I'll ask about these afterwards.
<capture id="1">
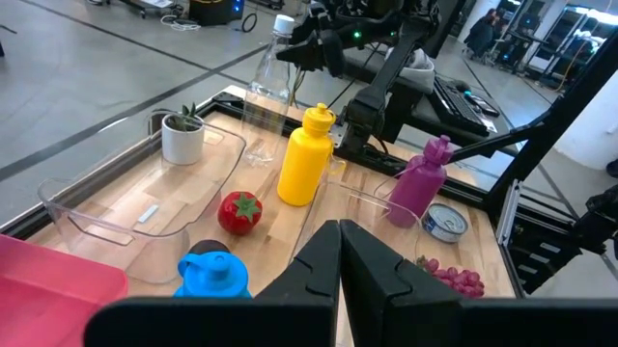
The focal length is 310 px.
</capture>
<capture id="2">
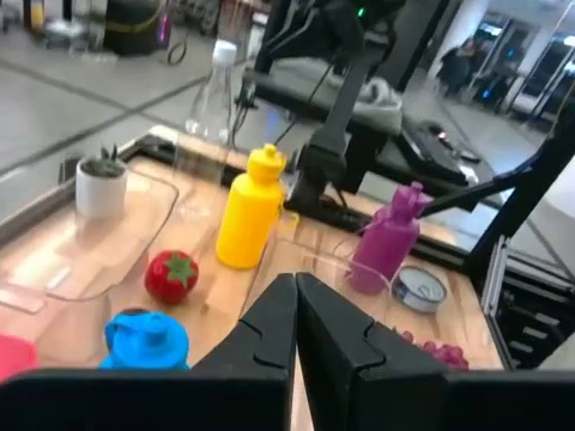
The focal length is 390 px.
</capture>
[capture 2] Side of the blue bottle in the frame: left.
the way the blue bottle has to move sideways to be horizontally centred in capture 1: right.
